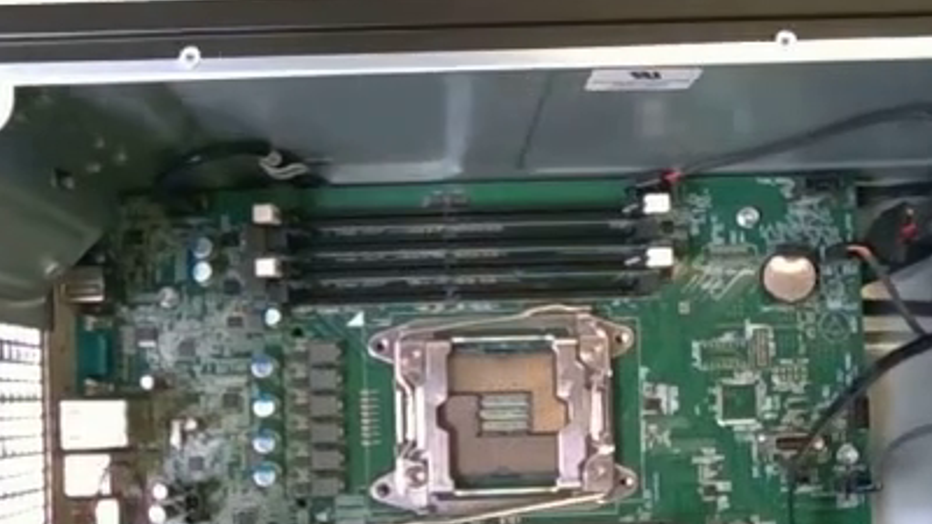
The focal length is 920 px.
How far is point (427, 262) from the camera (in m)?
0.358
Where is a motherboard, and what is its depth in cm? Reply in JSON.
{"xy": [460, 434], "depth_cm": 35.4}
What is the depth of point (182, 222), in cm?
36.0
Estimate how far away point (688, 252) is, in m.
0.359
